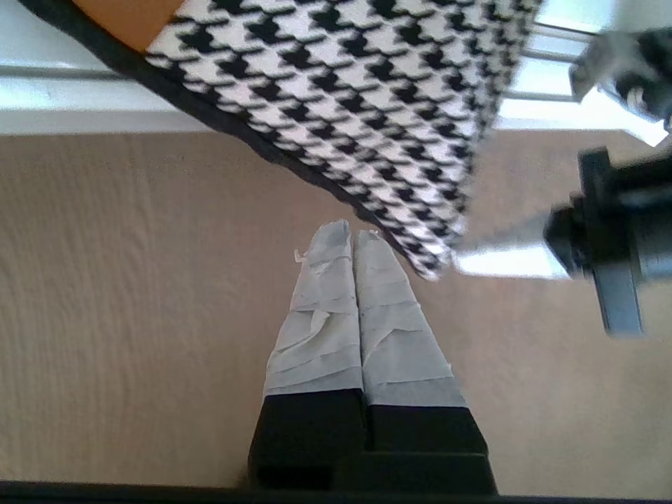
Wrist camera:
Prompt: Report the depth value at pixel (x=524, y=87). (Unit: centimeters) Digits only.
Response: 48.1

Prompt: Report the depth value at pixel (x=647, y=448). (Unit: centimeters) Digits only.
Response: 112.3

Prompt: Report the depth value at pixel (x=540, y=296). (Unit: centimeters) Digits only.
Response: 70.9

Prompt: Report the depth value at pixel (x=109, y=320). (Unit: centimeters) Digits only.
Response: 35.6

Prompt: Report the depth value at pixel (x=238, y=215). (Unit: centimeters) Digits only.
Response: 40.1

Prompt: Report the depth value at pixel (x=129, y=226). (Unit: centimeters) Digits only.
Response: 35.0

